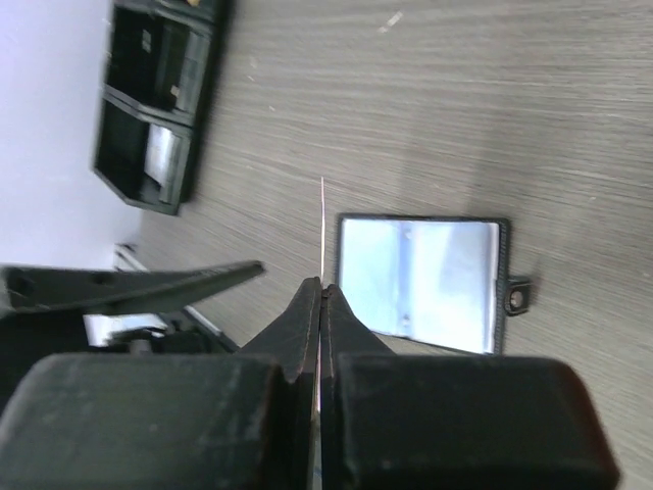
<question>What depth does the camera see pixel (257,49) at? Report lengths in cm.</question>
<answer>44.8cm</answer>
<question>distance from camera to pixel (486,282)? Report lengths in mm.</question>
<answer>283mm</answer>
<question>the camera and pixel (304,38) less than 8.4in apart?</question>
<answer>no</answer>
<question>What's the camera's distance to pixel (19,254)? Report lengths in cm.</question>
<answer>63.2cm</answer>
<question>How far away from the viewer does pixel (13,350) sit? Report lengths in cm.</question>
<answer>16.5cm</answer>
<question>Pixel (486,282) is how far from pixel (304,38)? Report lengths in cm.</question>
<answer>29.4cm</answer>
